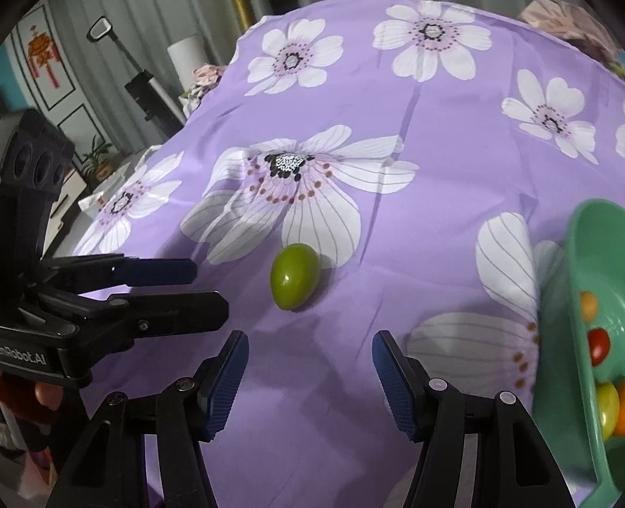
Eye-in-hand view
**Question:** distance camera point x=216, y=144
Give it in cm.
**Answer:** around 36.3 centimetres

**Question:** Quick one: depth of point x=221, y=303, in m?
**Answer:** around 0.106 metres

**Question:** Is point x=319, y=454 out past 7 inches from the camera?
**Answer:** no

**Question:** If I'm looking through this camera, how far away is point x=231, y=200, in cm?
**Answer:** around 24.4 centimetres

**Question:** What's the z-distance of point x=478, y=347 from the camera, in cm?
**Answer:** around 11.8 centimetres

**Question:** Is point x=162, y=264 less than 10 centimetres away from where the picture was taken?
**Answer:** no

